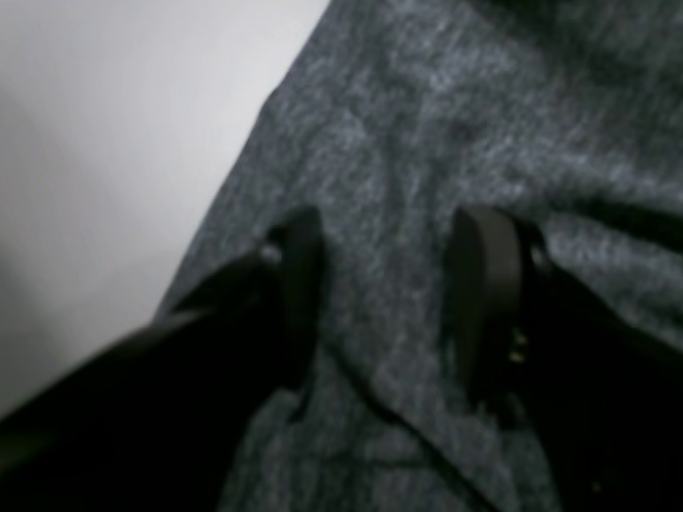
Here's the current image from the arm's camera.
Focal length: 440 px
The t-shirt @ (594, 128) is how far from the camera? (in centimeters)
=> The t-shirt @ (594, 128) sits about 10.8 centimeters away.
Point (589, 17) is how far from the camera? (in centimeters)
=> Point (589, 17) sits about 10.9 centimeters away.
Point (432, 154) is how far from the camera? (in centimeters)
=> Point (432, 154) sits about 11.7 centimeters away.
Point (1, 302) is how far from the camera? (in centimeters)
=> Point (1, 302) sits about 13.8 centimeters away.
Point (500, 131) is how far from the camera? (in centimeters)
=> Point (500, 131) sits about 11.4 centimeters away.
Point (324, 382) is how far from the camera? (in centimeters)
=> Point (324, 382) sits about 11.1 centimeters away.
